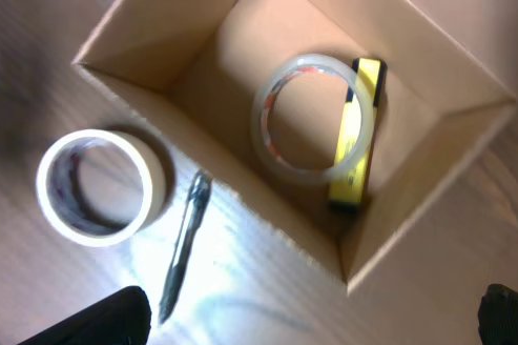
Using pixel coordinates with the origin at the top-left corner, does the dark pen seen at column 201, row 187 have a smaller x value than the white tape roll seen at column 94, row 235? no
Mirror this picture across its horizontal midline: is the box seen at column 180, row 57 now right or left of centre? left
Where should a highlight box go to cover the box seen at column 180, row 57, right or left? left
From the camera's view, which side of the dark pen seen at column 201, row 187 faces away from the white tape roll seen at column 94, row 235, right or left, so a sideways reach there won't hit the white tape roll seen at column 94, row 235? right
